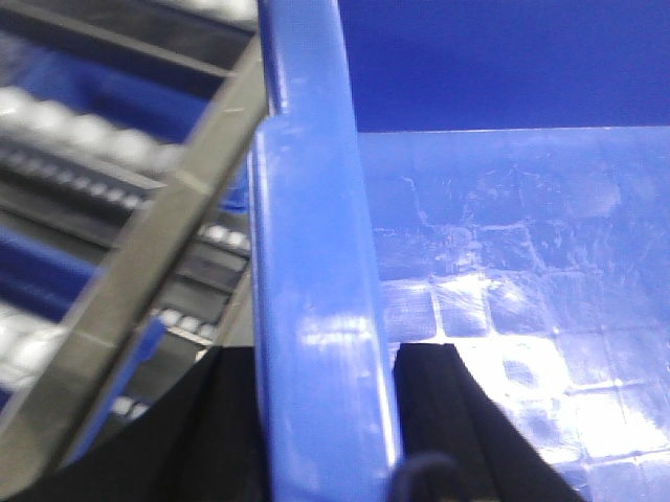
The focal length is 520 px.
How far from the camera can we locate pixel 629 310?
0.935 ft

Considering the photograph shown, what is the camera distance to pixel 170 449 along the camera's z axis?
0.248 feet

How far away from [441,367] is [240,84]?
34.1 centimetres

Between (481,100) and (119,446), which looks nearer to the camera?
(119,446)

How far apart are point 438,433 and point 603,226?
26.6 centimetres

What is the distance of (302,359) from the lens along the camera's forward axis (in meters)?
0.082

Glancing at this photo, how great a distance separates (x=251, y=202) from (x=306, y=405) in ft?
0.122

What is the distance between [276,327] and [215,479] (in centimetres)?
2.3

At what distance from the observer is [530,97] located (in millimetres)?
286

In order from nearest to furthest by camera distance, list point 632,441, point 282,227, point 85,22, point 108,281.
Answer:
point 282,227 → point 632,441 → point 108,281 → point 85,22

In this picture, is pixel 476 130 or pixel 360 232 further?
pixel 476 130

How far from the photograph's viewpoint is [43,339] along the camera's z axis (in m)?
0.399

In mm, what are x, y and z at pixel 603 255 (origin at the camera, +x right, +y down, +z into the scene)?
(158, 15, 295)

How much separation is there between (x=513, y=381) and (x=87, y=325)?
0.257 m

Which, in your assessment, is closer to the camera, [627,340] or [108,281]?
[627,340]

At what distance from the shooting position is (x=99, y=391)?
0.336 m

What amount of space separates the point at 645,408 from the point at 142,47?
0.434m

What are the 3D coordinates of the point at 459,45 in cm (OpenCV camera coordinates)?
(6.4, -8.5, 24.3)

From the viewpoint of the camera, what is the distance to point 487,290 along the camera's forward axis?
28.1cm

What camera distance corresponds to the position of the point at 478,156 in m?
0.307

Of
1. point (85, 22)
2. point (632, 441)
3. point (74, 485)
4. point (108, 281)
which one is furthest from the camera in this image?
point (85, 22)

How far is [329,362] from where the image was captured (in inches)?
3.23

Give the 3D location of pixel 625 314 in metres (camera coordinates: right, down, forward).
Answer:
(0.164, 0.047, 0.284)
